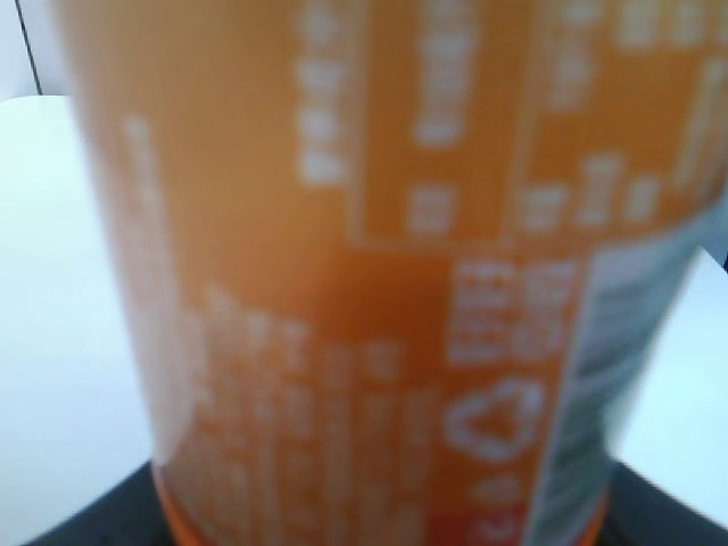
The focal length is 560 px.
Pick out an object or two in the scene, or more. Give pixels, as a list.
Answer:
- blurred label (375, 273)

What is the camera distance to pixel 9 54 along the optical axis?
59.5 cm
